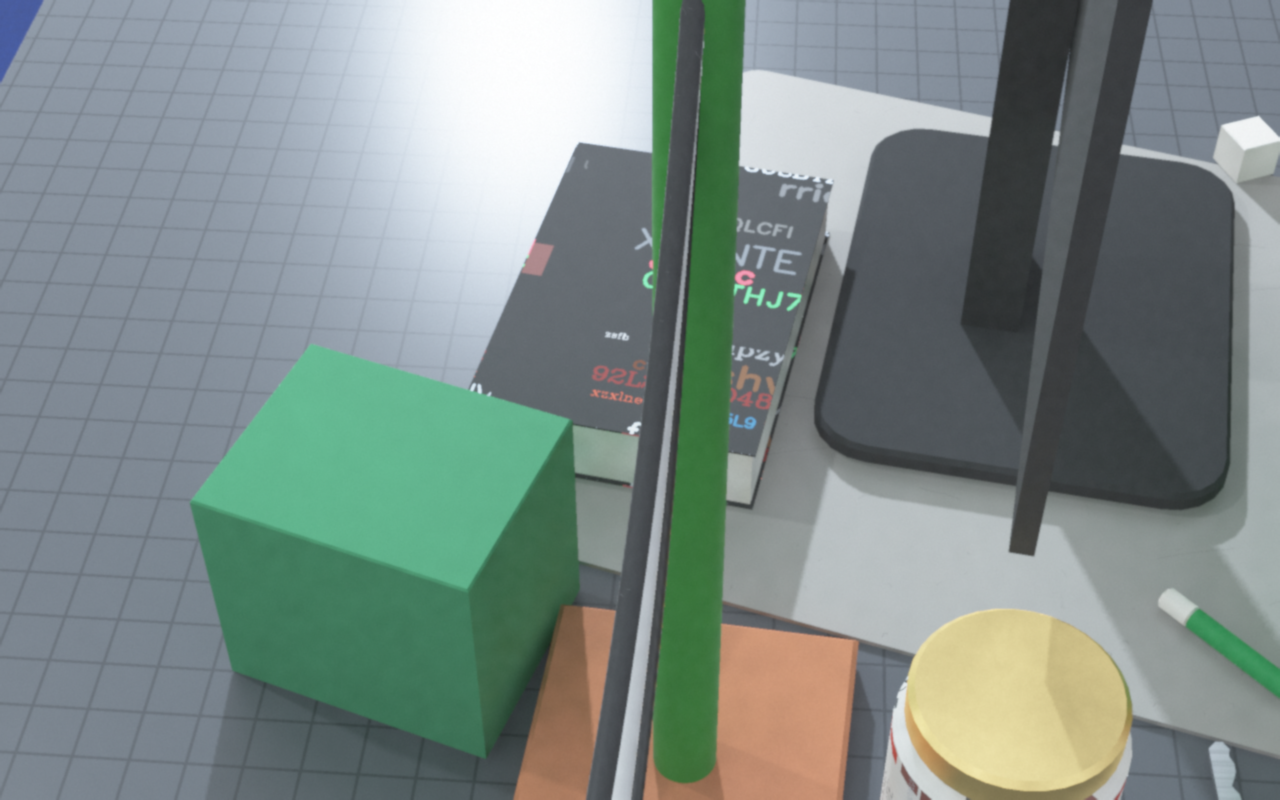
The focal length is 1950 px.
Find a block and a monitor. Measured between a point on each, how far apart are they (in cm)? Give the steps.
Block: at (1247, 149), depth: about 91.3 cm
Monitor: at (970, 339), depth: about 83.8 cm
Difference in the image plane: about 16.9 cm
Depth difference = 91.3 - 83.8 = 7.5 cm
Distance = sqrt(difference in the image plane^2 + depth difference^2) = sqrt(16.9^2 + 7.5^2) = 18.5 cm
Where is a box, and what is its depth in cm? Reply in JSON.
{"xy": [393, 546], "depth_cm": 64.7}
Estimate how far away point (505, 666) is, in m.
0.693
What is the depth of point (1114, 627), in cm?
74.0
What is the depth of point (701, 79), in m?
0.465
